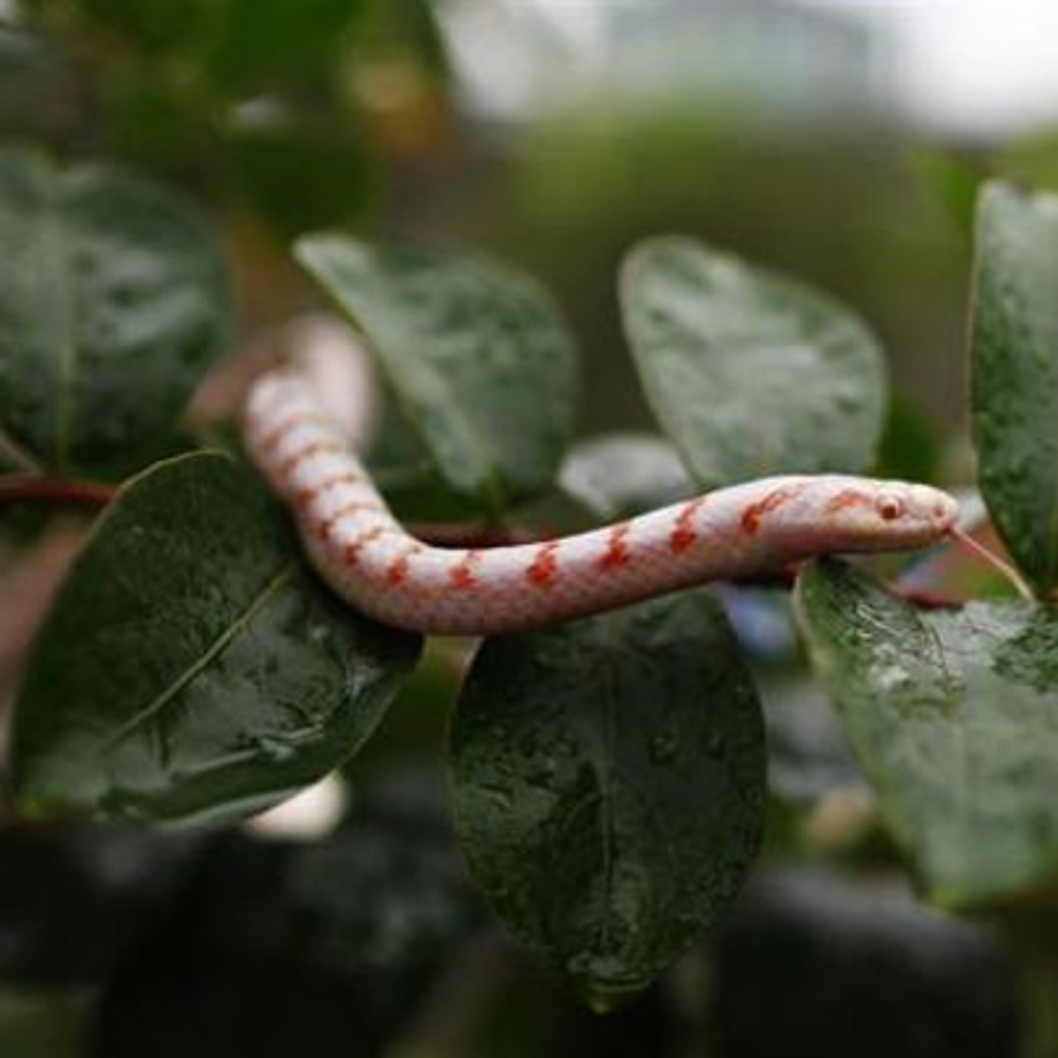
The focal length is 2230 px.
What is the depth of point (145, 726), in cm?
21.2
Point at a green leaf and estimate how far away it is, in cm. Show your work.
Location: (608, 786)
Edge pixels: (587, 996), (635, 608)
Apparent span = sqrt((635 - 587)**2 + (996 - 608)**2) = 391 px
True span ~ 4.0 cm
Depth = focal length * true span / apparent span = 2230 * 4.0 / 391 = 22.8 cm
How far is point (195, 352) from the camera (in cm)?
27.8
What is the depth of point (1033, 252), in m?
0.260
